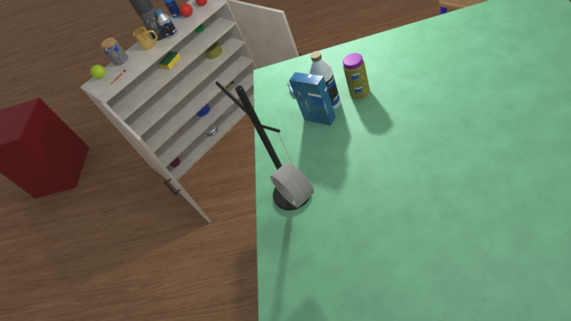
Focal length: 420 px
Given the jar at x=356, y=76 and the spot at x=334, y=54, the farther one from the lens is the spot at x=334, y=54.
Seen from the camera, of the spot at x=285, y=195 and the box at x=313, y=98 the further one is the box at x=313, y=98.
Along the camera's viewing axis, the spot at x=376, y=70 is 52.4 inches out.
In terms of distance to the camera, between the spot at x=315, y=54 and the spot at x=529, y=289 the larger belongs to the spot at x=315, y=54.
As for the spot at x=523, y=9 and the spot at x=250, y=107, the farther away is the spot at x=523, y=9.
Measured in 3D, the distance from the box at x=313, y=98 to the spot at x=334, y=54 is 13.4 inches.
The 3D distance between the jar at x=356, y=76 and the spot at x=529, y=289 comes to 26.7 inches.
